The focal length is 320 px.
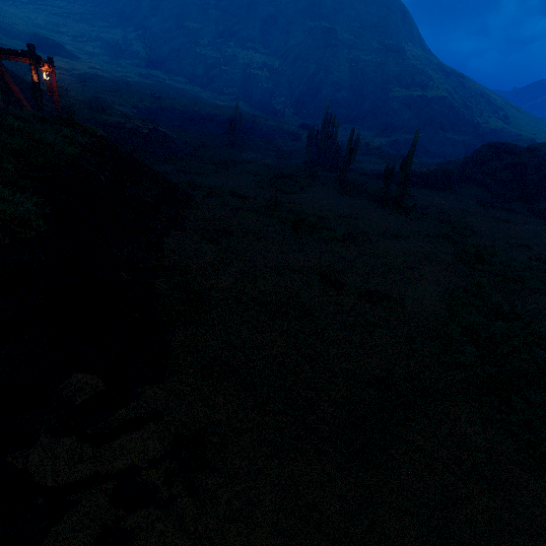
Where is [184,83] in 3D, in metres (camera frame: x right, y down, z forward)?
(-17.02, -36.66, 58.74)

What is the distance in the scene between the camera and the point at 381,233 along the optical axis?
500 inches

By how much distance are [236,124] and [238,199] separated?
817 inches

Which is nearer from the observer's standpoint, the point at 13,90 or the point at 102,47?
the point at 13,90

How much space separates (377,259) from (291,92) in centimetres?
5870

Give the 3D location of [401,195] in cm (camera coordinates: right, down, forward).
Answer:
(715, -437, 1773)

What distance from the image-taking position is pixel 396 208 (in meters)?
16.9

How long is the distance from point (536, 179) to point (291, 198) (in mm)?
17155

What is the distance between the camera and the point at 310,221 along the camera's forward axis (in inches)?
495

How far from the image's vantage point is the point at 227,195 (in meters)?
15.1

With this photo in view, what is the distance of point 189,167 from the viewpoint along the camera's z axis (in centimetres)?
2041

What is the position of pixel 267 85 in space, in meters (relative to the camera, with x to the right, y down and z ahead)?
(-1.10, -35.98, 58.85)

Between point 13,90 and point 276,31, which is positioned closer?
point 13,90

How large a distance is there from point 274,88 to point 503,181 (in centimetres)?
4840

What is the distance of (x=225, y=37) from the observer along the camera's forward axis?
6899cm

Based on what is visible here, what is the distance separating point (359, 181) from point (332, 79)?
152 ft

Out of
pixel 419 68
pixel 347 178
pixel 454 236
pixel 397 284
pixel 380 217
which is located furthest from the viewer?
pixel 419 68

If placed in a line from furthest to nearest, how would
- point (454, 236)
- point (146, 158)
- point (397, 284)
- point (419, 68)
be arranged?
point (419, 68) → point (146, 158) → point (454, 236) → point (397, 284)

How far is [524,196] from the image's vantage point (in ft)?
69.9

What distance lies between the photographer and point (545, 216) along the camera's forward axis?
19.1 m

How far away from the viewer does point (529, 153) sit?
959 inches

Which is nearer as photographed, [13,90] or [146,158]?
[13,90]

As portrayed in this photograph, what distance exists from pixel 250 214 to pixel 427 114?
5234 centimetres
